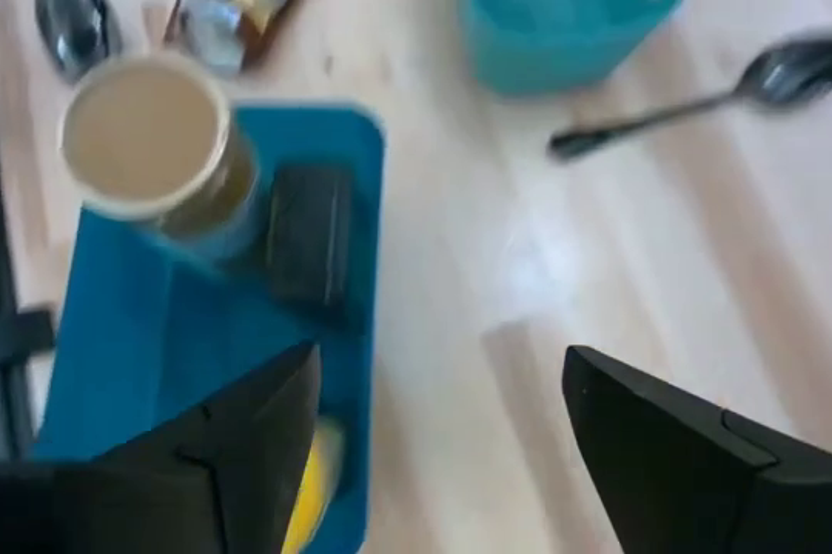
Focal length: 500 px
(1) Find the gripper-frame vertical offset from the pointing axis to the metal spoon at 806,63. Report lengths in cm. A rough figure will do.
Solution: up 7 cm
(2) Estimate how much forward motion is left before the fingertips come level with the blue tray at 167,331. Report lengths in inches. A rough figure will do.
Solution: roughly 5 in
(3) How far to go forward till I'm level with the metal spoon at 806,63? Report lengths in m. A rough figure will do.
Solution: roughly 0.20 m
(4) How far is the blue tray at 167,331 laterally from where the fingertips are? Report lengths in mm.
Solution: left 130 mm
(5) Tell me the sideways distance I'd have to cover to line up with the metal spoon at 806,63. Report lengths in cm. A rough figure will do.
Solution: right 21 cm
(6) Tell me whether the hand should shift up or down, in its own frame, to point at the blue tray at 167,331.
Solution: down
